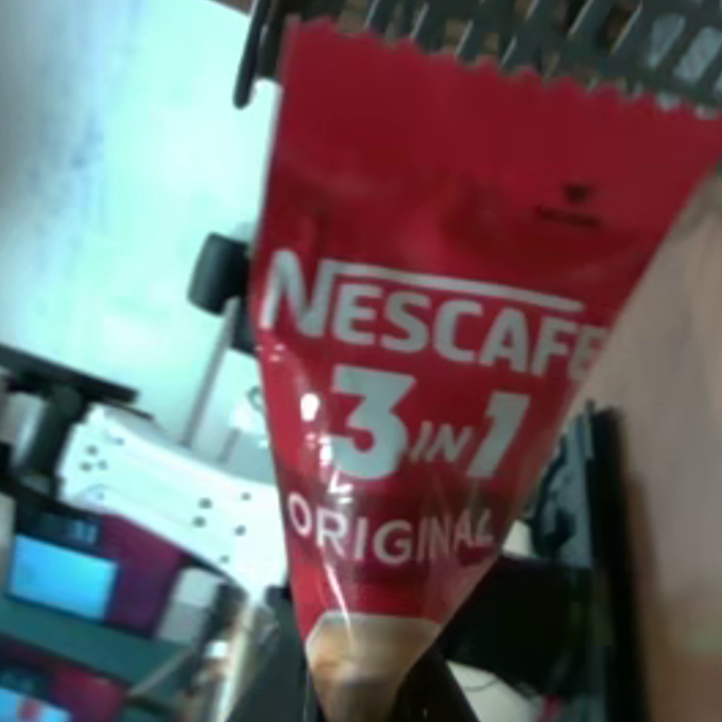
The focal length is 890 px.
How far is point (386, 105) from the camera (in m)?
0.062
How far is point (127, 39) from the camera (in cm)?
254.2
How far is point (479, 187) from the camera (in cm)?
6.4
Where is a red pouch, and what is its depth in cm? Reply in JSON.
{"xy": [479, 190], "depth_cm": 6.4}
